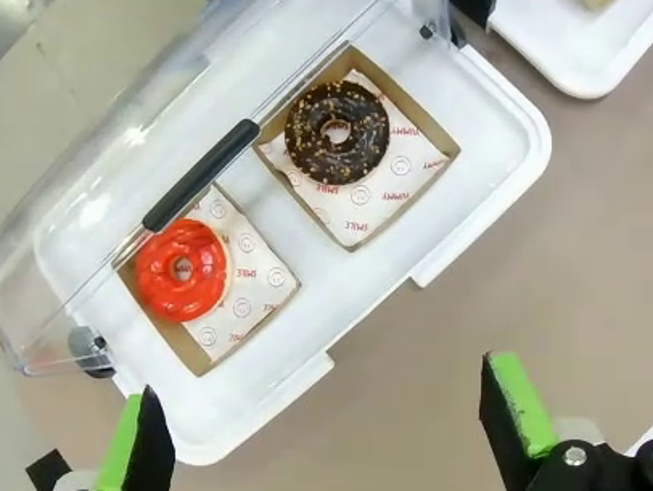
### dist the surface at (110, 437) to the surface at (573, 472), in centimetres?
55.9 cm

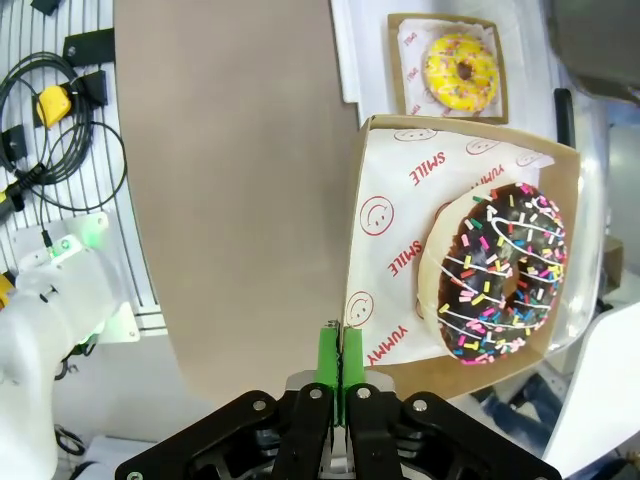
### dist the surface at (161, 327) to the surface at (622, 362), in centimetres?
104.5 cm

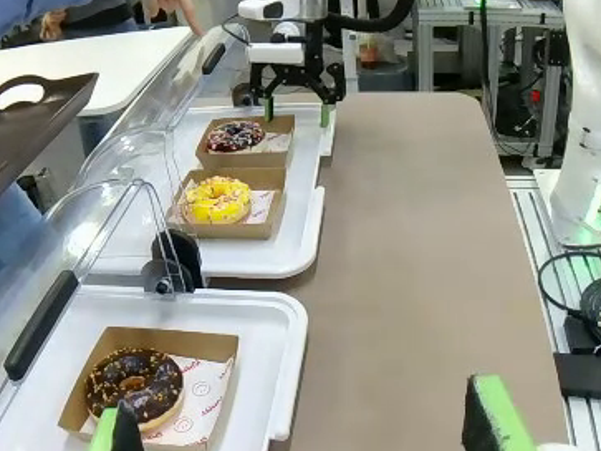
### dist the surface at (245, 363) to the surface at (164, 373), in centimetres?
8.0 cm

